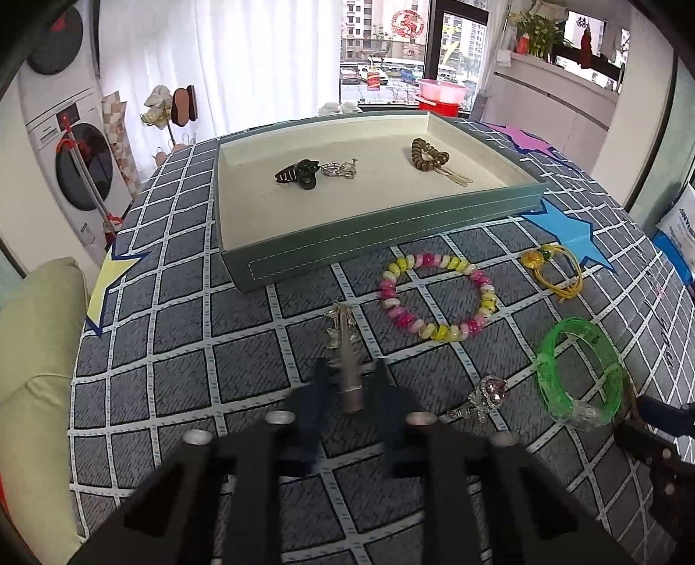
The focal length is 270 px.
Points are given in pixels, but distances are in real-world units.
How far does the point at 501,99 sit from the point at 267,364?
230.5cm

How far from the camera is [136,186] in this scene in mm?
1318

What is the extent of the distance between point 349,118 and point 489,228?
0.22 meters

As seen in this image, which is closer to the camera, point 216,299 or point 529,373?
point 529,373

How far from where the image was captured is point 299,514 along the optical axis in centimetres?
8.2

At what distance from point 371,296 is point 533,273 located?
12.8 cm

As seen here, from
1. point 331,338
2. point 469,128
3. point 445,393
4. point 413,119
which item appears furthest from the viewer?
point 469,128

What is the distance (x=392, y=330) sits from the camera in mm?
142

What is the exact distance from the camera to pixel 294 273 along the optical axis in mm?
164

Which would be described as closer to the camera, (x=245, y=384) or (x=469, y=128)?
(x=245, y=384)

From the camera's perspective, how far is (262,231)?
0.19 m

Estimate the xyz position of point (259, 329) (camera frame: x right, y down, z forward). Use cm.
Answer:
(-4.9, 2.6, 14.2)

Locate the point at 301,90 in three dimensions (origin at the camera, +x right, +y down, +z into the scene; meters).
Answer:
(-0.295, -1.234, 1.398)

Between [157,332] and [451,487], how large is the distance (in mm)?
174

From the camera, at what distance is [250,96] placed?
1.33 metres

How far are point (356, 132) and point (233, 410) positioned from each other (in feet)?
1.07

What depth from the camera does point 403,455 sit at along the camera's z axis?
0.06 m

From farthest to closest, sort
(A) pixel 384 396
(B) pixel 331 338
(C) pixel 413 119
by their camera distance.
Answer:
(C) pixel 413 119 > (B) pixel 331 338 > (A) pixel 384 396

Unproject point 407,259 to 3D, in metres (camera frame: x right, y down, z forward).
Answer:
(0.037, -0.014, 0.164)

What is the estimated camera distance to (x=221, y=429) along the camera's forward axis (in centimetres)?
10.6

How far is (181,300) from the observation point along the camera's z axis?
0.15 meters

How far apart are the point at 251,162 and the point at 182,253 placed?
5.73 inches

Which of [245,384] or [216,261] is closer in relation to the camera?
[245,384]
